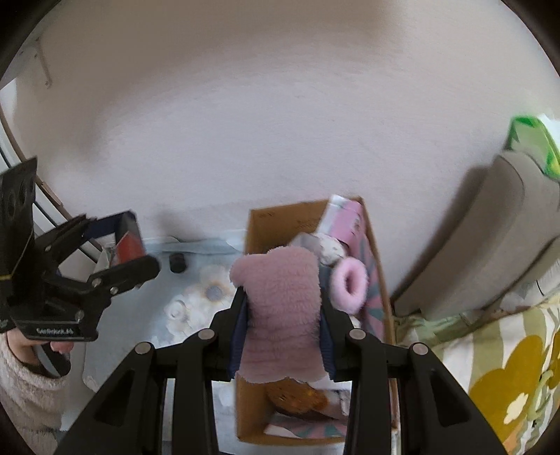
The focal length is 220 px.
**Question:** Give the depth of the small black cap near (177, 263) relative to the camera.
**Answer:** 40.3 cm

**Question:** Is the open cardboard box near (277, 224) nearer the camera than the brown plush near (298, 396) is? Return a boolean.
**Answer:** false

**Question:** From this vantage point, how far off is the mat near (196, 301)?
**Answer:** 36.7 cm

